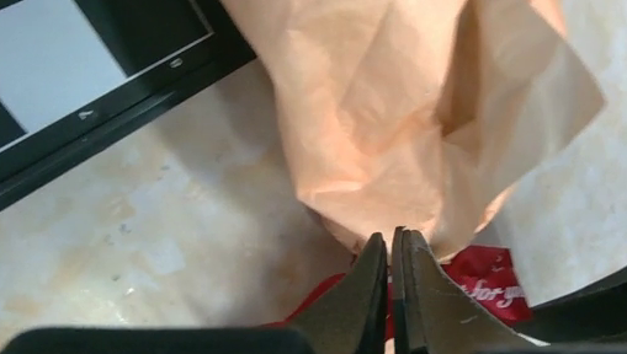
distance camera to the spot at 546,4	178 millimetres.
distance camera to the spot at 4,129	184 millimetres.
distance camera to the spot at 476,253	278 millimetres.
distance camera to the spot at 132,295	226 millimetres.
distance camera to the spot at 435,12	154 millimetres.
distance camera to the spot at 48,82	188 millimetres.
